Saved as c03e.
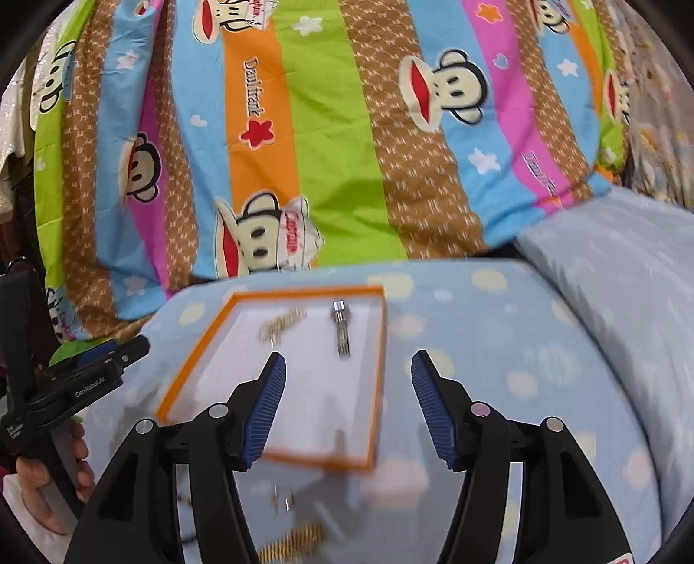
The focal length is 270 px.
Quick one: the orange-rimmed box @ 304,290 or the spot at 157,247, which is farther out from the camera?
The spot at 157,247.
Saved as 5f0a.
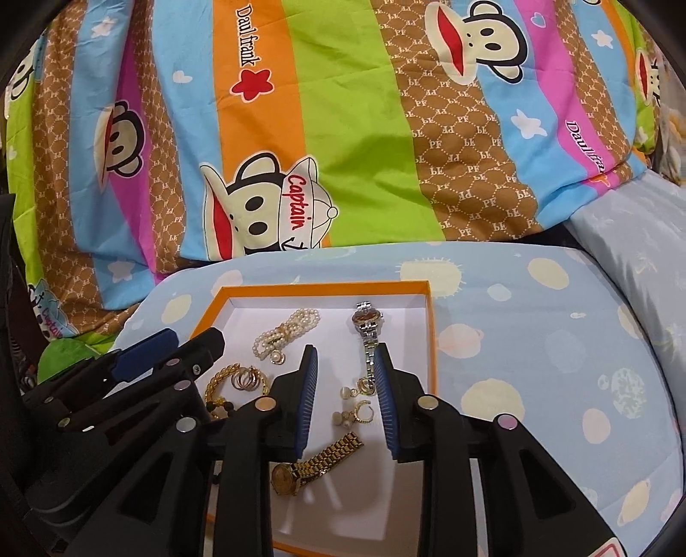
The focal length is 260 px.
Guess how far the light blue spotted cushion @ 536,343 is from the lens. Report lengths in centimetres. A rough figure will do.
17 centimetres.
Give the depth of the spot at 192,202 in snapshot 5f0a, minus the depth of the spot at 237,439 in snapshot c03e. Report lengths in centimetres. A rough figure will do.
32 centimetres.
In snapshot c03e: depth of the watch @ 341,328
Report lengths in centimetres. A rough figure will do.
30 centimetres.
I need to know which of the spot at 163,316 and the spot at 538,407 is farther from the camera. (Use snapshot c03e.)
The spot at 163,316.
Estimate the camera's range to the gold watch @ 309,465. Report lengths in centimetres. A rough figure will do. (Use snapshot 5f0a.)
14 centimetres.
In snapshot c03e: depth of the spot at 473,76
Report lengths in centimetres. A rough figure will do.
38 centimetres.
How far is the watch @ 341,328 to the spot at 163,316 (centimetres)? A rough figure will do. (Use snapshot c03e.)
33 centimetres.
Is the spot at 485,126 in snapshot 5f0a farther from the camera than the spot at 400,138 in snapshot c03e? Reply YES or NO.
NO.
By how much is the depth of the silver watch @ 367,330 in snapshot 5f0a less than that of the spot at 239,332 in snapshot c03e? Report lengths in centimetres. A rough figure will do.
11 centimetres.
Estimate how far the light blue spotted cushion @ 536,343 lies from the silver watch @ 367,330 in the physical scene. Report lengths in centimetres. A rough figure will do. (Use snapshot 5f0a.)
15 centimetres.
